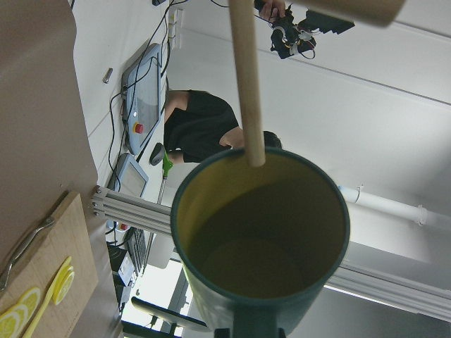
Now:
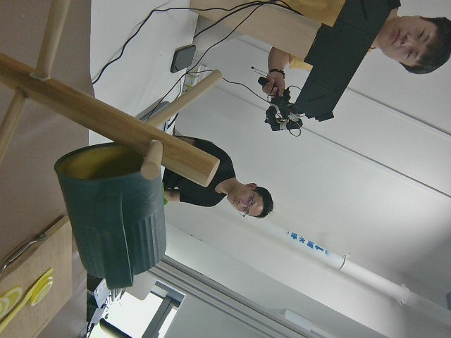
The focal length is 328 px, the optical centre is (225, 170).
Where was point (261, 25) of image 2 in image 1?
out of view
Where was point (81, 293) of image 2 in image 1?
[107, 277]
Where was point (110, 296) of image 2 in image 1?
[134, 271]
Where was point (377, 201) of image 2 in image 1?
[385, 127]
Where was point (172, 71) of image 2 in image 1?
[154, 3]
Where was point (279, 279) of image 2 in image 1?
hidden
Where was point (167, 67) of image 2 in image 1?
[148, 1]
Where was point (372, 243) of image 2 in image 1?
[383, 171]
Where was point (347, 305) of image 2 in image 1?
[367, 235]
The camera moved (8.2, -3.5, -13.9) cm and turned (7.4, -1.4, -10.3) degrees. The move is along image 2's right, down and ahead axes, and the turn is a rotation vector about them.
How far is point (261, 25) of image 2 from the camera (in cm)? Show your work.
In image 1: out of view, so can't triangulate
Estimated depth ≈ 98.7 cm
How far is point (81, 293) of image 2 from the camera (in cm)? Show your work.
In image 1: (107, 277)
Lens distortion: small
Corrected for the turn = (107, 277) rotated by (-7.4, 1.4, 10.3) degrees = (89, 301)
Parallax in x = 89 - 81 = 8 px, too small to triangulate
Estimated depth ≈ 98.1 cm
